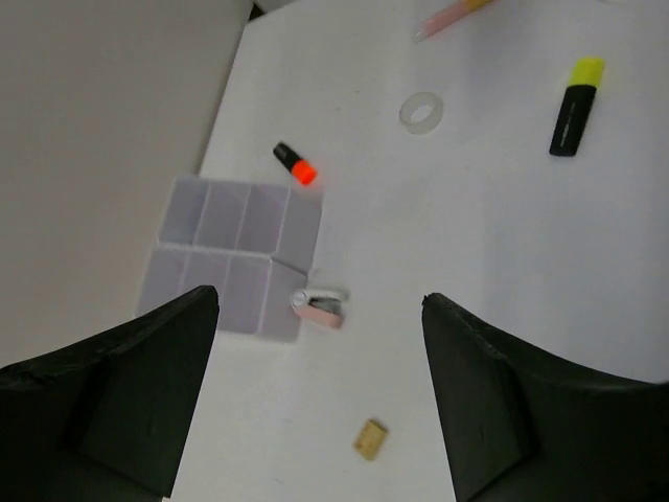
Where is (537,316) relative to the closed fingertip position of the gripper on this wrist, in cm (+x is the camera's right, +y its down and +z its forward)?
(19.1, 4.0, 22.3)

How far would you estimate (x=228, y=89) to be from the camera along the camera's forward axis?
815 mm

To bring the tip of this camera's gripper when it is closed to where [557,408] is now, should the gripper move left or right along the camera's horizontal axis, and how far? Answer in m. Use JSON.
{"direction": "right", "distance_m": 0.038}

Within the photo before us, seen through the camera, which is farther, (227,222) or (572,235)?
(227,222)

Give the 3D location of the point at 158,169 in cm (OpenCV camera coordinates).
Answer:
(-30.1, -14.5, 69.8)

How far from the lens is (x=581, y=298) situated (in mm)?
358

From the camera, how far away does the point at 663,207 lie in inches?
13.70

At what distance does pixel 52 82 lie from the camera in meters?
0.558

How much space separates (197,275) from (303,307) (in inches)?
5.42

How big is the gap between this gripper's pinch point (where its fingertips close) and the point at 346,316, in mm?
340

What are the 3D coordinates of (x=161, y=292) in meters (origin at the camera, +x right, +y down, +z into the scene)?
(-0.218, 0.047, 0.515)

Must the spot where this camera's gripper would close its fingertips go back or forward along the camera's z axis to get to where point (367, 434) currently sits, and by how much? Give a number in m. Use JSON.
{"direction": "forward", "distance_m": 0.261}

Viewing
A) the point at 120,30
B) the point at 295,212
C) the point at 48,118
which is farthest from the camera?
the point at 120,30

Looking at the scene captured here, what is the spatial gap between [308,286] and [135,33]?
1.677 ft

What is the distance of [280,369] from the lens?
0.509 m

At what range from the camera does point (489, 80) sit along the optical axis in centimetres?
48.6

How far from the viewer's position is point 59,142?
1.856ft

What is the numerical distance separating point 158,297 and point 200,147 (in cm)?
36.7

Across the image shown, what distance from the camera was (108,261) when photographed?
625 millimetres

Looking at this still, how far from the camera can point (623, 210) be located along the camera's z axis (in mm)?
363

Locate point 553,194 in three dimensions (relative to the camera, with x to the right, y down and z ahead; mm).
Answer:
(216, -60, 402)

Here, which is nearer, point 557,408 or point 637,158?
point 557,408

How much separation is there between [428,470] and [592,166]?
32.6cm

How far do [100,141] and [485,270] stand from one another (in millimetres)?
575

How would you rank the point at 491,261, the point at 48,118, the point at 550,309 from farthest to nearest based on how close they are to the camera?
the point at 48,118 → the point at 491,261 → the point at 550,309

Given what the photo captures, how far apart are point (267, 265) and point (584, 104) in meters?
0.385

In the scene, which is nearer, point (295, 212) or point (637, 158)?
point (637, 158)
